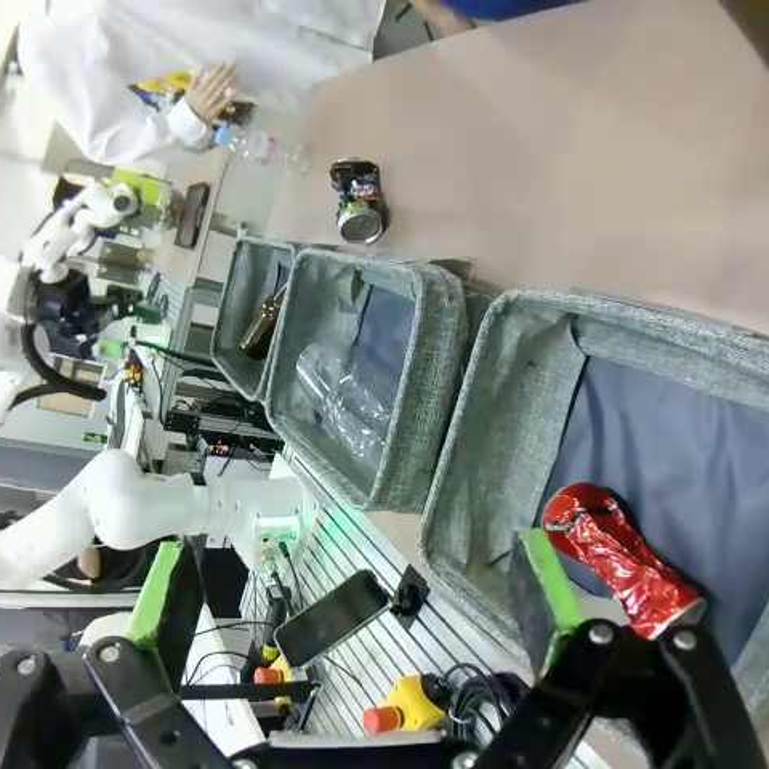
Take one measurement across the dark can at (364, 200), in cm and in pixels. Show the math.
Real size: about 5.7 cm
Edges: (340, 204), (383, 198)
Size in the image = sqrt((383 - 340)^2 + (204 - 198)^2) = 43 px
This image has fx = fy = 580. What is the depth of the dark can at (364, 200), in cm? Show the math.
Distance = focal length * real size / size in the image = 580 * 5.7 / 43 = 76.9 cm
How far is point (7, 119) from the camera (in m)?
4.592
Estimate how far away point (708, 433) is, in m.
0.315
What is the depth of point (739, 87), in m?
0.306
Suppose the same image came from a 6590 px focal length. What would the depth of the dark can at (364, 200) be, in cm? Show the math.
Distance = focal length * real size / size in the image = 6590 * 5.7 / 43 = 873.6 cm
